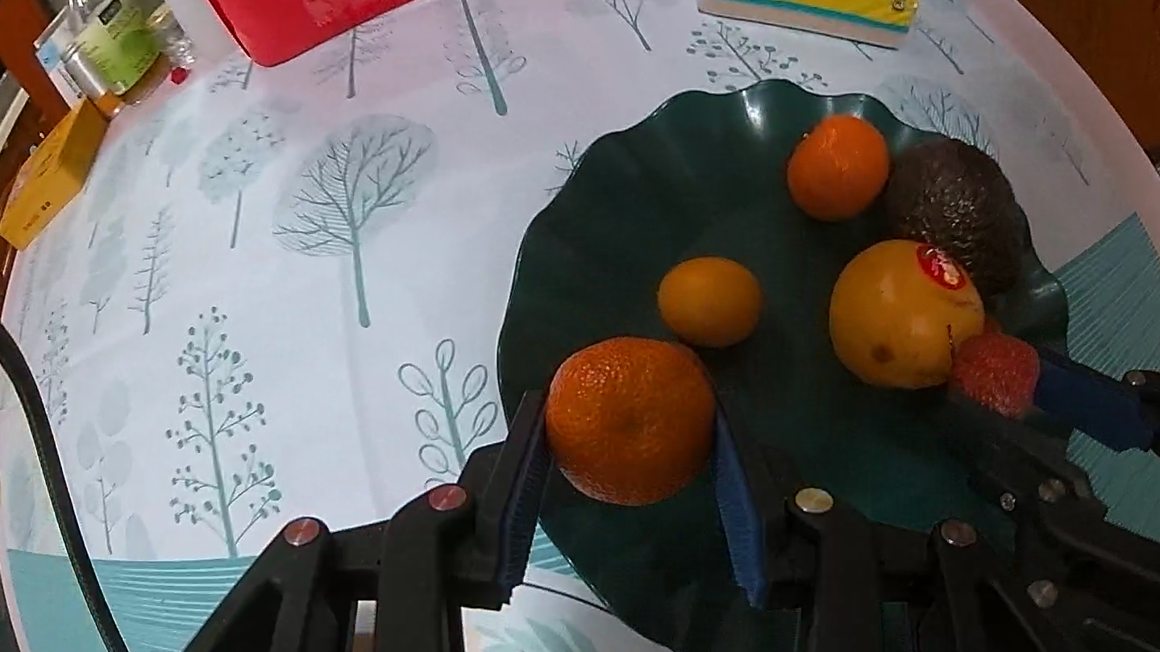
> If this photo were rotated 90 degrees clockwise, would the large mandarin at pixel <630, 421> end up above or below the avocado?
above
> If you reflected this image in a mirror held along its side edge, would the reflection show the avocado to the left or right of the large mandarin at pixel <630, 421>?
left
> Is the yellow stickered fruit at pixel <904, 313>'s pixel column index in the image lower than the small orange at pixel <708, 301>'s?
no
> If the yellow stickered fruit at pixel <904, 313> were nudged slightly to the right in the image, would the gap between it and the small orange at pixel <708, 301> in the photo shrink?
no
